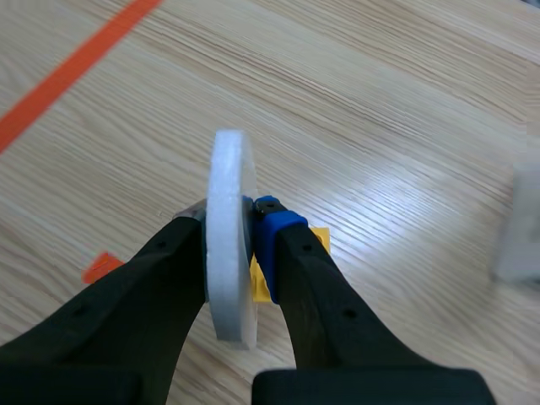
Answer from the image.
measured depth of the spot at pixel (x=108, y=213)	20.2 centimeters.
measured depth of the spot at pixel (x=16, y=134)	21.6 centimeters.
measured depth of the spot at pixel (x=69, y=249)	19.2 centimeters.
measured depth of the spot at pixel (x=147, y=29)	26.0 centimeters.
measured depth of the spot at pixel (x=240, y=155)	9.4 centimeters.
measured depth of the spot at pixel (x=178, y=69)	24.8 centimeters.
